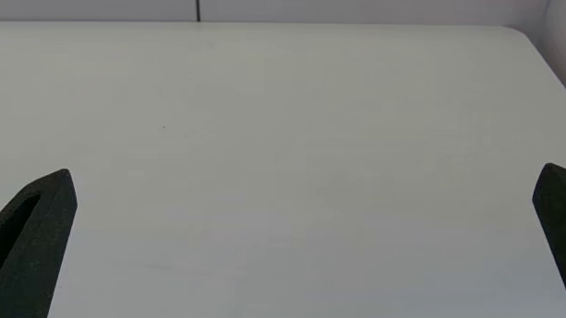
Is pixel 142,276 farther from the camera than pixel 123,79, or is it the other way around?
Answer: pixel 123,79
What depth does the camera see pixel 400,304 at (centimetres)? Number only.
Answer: 36
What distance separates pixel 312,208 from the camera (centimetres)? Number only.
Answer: 43
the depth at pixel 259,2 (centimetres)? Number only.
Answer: 69
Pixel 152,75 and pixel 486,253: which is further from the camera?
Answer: pixel 152,75
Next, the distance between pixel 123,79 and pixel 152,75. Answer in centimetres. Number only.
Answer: 3
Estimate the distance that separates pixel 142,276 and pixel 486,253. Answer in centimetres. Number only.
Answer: 23
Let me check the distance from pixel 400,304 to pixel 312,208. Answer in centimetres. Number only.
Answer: 10
